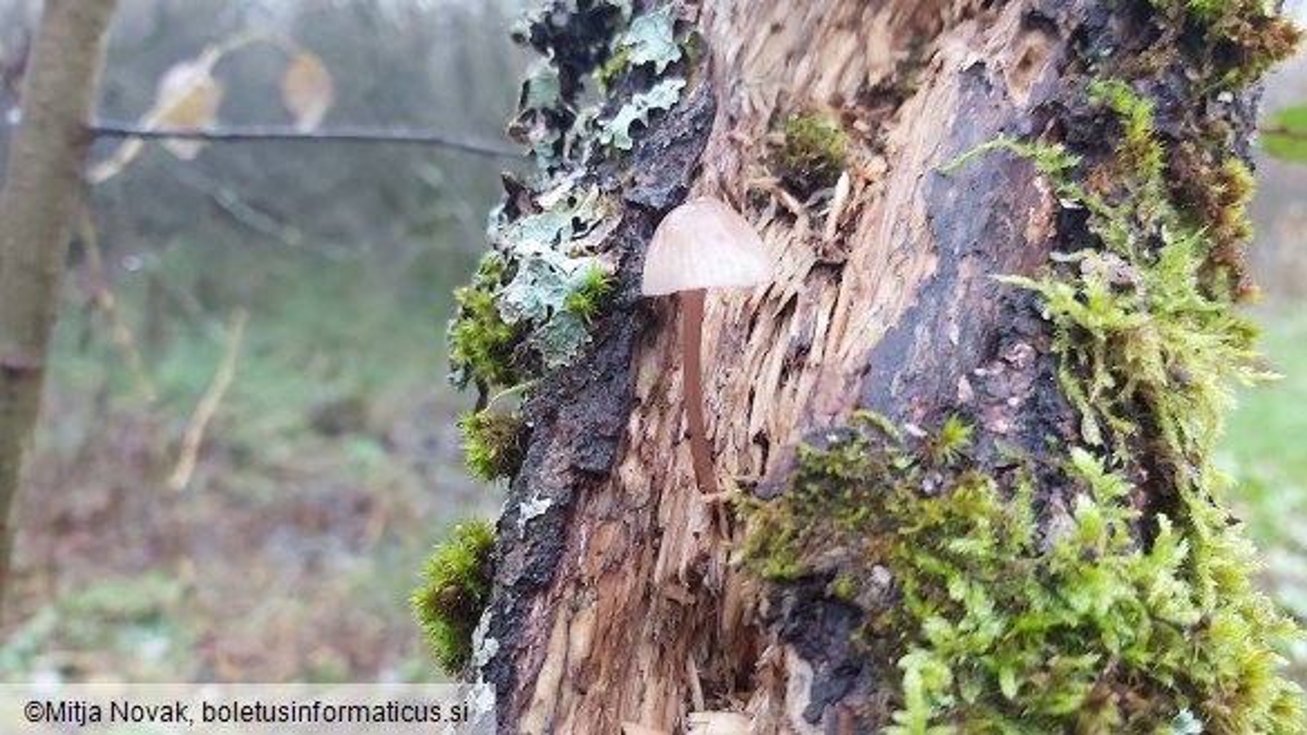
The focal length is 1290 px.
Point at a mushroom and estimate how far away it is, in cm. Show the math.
Pixel: (693, 271)
Edge pixels: (700, 490), (707, 197)
Span in pixels = sqrt((707 - 700)^2 + (490 - 197)^2) = 293 px
Physical span ≈ 6.7 cm
Distance from the camera = focal length * physical span / span in pixels = 1290 * 6.7 / 293 = 29.5 cm
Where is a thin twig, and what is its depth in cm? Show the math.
Pixel: (302, 135)
Edge pixels: (92, 126), (521, 153)
Span in pixels = sqrt((521 - 92)^2 + (153 - 126)^2) = 430 px
Physical span ≈ 14.8 cm
Distance from the camera = focal length * physical span / span in pixels = 1290 * 14.8 / 430 = 44.4 cm
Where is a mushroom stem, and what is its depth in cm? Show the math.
Pixel: (695, 387)
Edge pixels: (689, 291), (702, 492)
Span in pixels = sqrt((702 - 689)^2 + (492 - 291)^2) = 201 px
Physical span ≈ 4.7 cm
Distance from the camera = focal length * physical span / span in pixels = 1290 * 4.7 / 201 = 30.2 cm
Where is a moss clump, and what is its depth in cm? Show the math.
Pixel: (456, 593)
Edge pixels: (441, 666), (472, 521)
Span in pixels = sqrt((472 - 441)^2 + (666 - 521)^2) = 148 px
Physical span ≈ 3.8 cm
Distance from the camera = focal length * physical span / span in pixels = 1290 * 3.8 / 148 = 33.1 cm
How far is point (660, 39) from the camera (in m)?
0.353
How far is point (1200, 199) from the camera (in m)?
0.323
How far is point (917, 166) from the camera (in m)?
0.325
